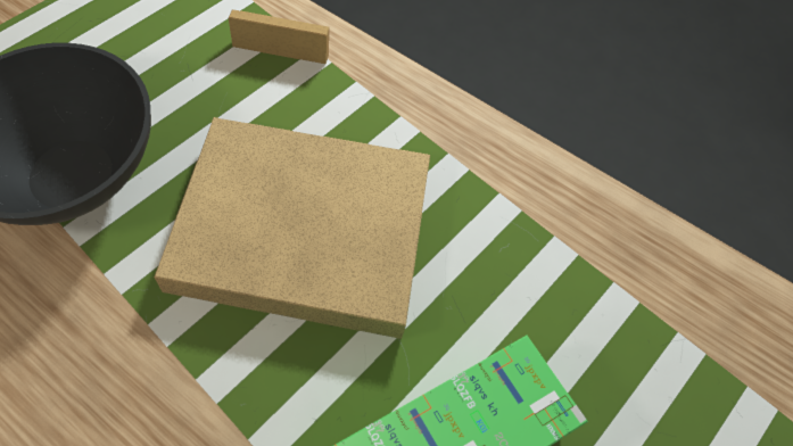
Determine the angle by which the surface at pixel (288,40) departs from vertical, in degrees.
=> 0 degrees.
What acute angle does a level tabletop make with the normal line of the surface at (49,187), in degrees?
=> 90 degrees.
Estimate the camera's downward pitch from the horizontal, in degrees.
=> 61 degrees.
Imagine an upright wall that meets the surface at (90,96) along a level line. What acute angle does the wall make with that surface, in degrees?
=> 34 degrees.
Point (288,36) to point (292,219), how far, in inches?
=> 6.9 inches.
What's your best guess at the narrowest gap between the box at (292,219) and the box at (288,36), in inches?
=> 3.7 inches.
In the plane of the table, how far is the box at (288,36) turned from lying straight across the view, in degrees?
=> 10 degrees.
